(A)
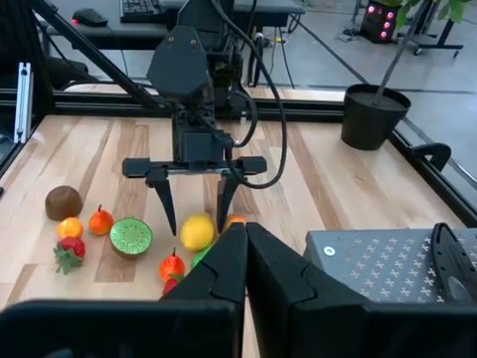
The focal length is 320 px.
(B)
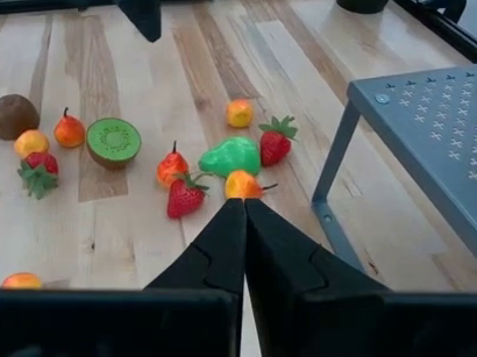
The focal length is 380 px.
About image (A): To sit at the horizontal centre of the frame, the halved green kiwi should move right.
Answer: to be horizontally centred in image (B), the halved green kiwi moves right.
